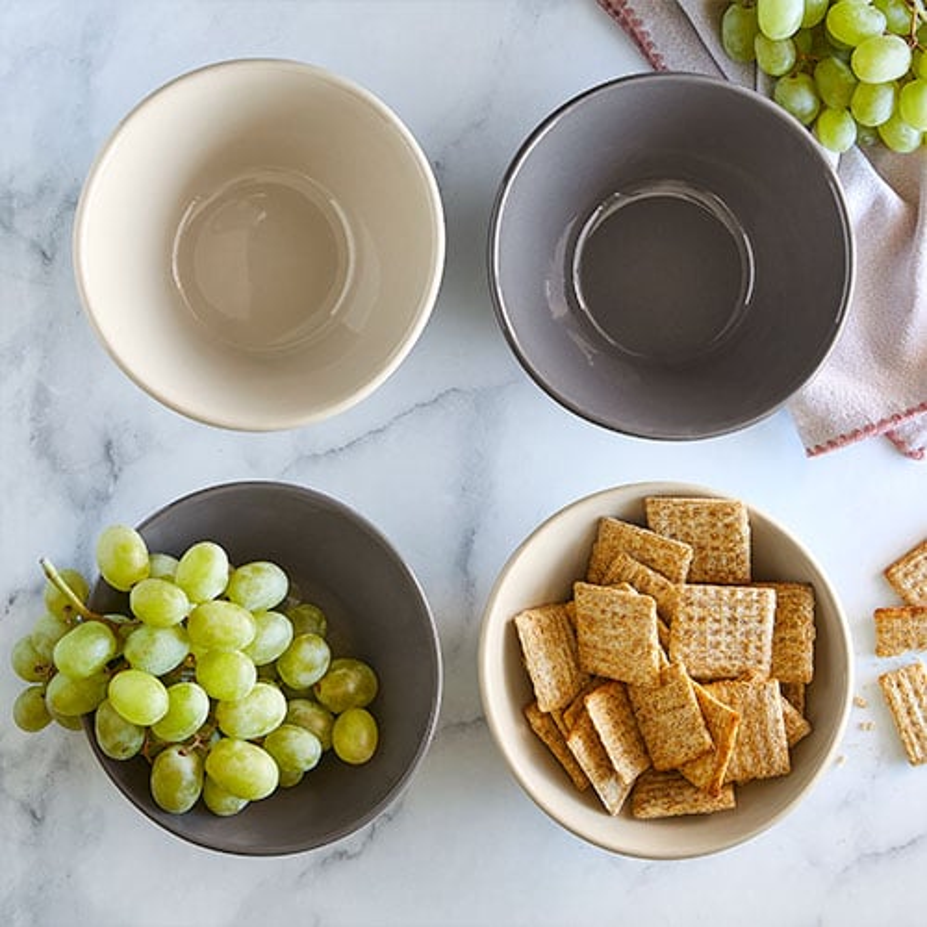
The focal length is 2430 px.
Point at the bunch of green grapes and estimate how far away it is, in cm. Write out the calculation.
Position in the image: (197, 673)
Edges: (38, 622), (375, 733)
Size in the image = √((375 - 38)² + (733 - 622)²) = 355 px
True size ≈ 14.1 cm
Depth = focal length · true size / size in the image = 2430 · 14.1 / 355 = 96.5 cm
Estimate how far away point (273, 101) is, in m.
1.01
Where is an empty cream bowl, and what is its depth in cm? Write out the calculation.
Position in the image: (260, 245)
Edges: (138, 382), (382, 104)
Size in the image = √((382 - 138)² + (382 - 104)²) = 370 px
True size ≈ 15.6 cm
Depth = focal length · true size / size in the image = 2430 · 15.6 / 370 = 102.5 cm
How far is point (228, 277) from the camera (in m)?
1.05
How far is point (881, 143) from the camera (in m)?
1.06
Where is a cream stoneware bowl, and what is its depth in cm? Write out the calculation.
Position in the image: (553, 583)
Edges: (494, 590), (820, 775)
Size in the image = √((820 - 494)² + (775 - 590)²) = 375 px
True size ≈ 15.7 cm
Depth = focal length · true size / size in the image = 2430 · 15.7 / 375 = 101.7 cm
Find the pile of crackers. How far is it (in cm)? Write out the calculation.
Position in the image: (670, 664)
Edges: (636, 816), (711, 501)
Size in the image = √((711 - 636)² + (816 - 501)²) = 324 px
True size ≈ 13.6 cm
Depth = focal length · true size / size in the image = 2430 · 13.6 / 324 = 102.0 cm
